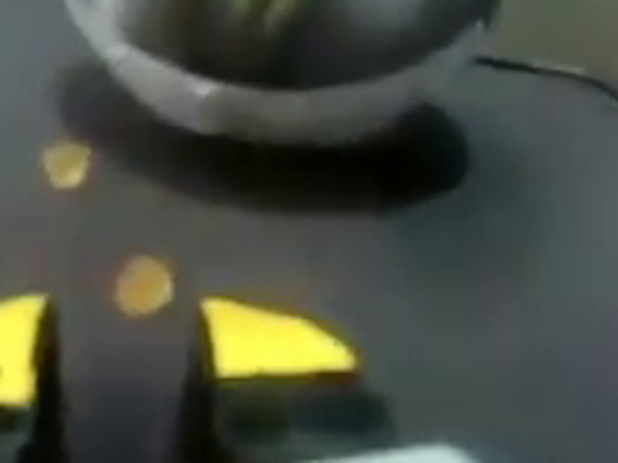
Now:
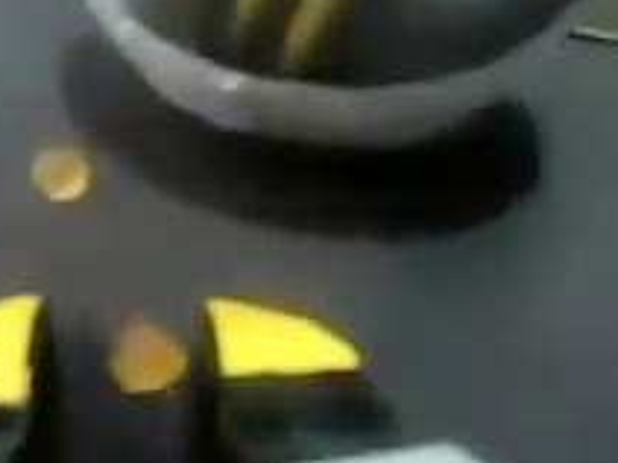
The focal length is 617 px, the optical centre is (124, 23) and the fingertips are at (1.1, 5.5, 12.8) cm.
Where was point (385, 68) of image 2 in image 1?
[323, 76]
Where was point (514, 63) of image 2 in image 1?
[428, 70]
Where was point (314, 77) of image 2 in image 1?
[270, 84]
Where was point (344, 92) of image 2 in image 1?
[294, 95]
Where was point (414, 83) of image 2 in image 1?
[346, 86]
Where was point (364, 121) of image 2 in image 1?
[311, 120]
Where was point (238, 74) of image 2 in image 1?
[211, 82]
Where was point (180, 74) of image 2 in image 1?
[162, 84]
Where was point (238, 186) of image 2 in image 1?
[209, 174]
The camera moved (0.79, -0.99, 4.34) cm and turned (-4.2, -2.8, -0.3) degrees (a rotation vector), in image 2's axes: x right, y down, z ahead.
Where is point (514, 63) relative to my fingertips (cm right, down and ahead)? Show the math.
In image 1: (428, 70)
Lens distortion: too large to triangulate
Depth ≈ 13.8 cm
Right of the camera ≈ 10.2 cm
Down from the camera ≈ 1.0 cm
Offset = (right, down, depth) − fingertips = (10.2, 1.0, 13.8) − (1.1, 5.5, 12.8) = (9.1, -4.5, 1.0) cm
If I closed now, would that point be between the fingertips? no
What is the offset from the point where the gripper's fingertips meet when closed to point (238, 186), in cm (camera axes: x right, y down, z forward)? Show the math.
In image 1: (209, 174)
Lens distortion: small
Corrected for the turn = (209, 174) rotated by (4.2, 2.8, 0.3) degrees = (238, 128)
Disparity in y = 128 − 186 = -58 px
Pixels from centre = 128 − 23 = 105 px
Depth = (focal length × move down − pixels from centre × move ahead) / disparity = (617 × (-0.99) − 105 × 4.34) / (-58) = (-610.83 − 455.7) / (-58) = -1066.53 / (-58) = 18.4 cm
Right of the camera ≈ 3.5 cm
Down from the camera ≈ 5.0 cm
Offset = (right, down, depth) − fingertips = (3.5, 5.0, 18.4) − (1.1, 5.5, 12.8) = (2.4, -0.5, 5.6) cm
If I closed now, would that point be between the fingertips? no
